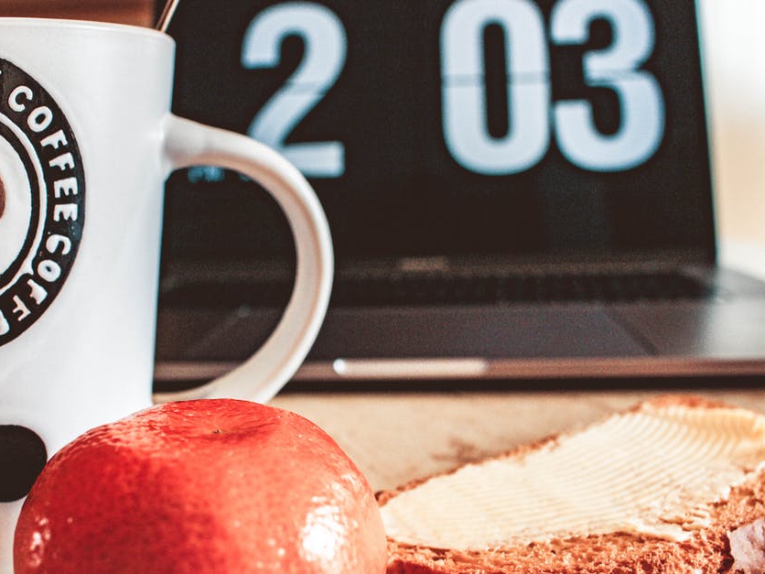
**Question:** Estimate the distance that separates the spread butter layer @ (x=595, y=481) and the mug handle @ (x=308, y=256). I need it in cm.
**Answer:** 7.7

